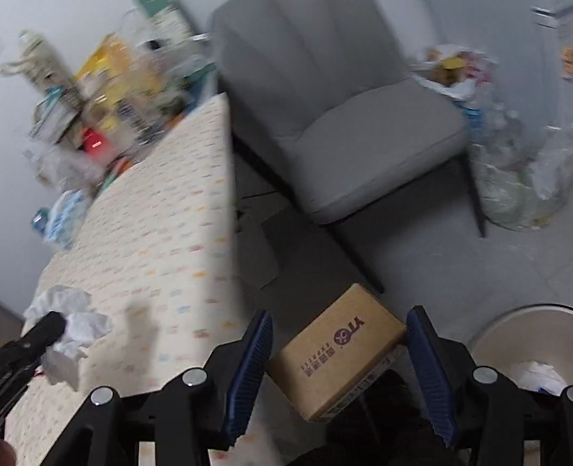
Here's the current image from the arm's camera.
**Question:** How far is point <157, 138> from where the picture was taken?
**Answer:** roughly 623 mm

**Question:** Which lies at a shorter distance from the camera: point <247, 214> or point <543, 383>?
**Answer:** point <543, 383>

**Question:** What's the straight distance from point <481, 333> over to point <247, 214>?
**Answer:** roughly 938 mm

